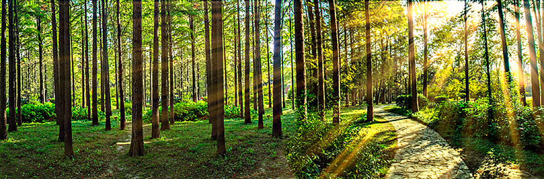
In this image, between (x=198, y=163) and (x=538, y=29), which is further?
(x=538, y=29)

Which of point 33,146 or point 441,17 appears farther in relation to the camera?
point 441,17

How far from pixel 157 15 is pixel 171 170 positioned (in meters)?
6.22

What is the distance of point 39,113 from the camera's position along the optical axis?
17.8 meters

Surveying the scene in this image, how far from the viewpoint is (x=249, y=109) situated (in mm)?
15531

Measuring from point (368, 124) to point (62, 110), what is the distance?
13840 mm

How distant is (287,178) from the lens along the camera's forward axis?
673 cm

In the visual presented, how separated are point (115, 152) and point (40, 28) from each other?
46.0 ft

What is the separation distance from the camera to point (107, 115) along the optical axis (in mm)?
13188

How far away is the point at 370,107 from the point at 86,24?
16151mm

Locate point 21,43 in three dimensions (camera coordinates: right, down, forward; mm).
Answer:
(-14633, -2667, 15977)

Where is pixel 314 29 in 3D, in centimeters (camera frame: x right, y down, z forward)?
(224, -317, 1447)

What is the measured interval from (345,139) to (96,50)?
12.6 metres

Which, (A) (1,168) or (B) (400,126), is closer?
(A) (1,168)

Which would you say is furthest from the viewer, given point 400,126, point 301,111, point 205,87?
point 205,87

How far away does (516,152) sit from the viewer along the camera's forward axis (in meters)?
7.75

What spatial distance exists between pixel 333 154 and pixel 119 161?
6816 mm

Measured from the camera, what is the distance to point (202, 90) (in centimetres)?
4656

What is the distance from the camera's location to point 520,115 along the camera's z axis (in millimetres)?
8523

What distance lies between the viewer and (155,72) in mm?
11586

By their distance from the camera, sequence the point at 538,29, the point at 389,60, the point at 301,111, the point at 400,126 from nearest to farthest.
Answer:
the point at 301,111 < the point at 400,126 < the point at 538,29 < the point at 389,60

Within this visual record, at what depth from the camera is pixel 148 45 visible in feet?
80.7

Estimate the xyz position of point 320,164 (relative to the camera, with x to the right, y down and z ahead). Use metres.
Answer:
(0.88, 1.35, 4.95)
